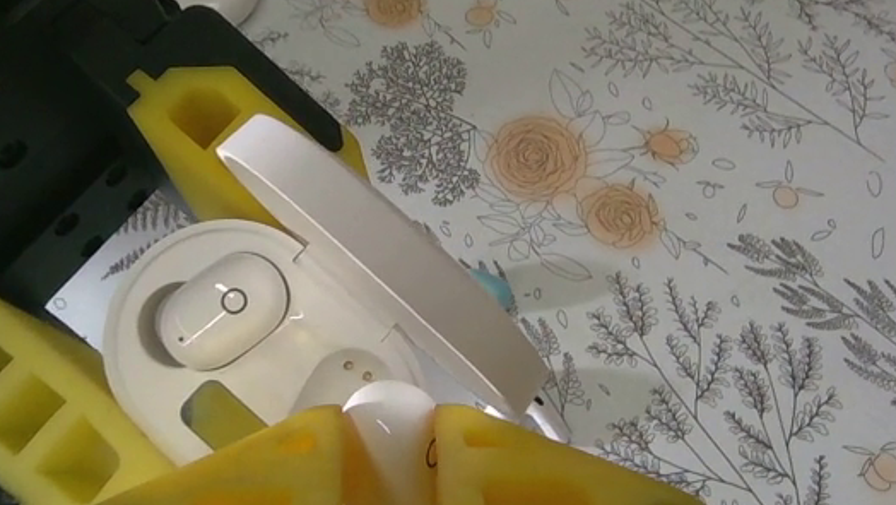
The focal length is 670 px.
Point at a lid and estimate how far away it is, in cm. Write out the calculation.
Pixel: (346, 221)
Opposite edges: (238, 129), (536, 392)
Size in the image = sqrt((536 - 238)**2 + (392 - 129)**2) = 397 px
True size ~ 5.5 cm
Depth = focal length * true size / size in the image = 670 * 5.5 / 397 = 9.3 cm
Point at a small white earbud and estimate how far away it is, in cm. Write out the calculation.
Pixel: (228, 307)
Opposite edges: (167, 351), (279, 272)
Size in the image = sqrt((279 - 167)**2 + (351 - 272)**2) = 137 px
True size ~ 2.2 cm
Depth = focal length * true size / size in the image = 670 * 2.2 / 137 = 10.8 cm
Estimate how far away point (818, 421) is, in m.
0.229
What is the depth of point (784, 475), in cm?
22.5
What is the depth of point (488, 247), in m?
0.272
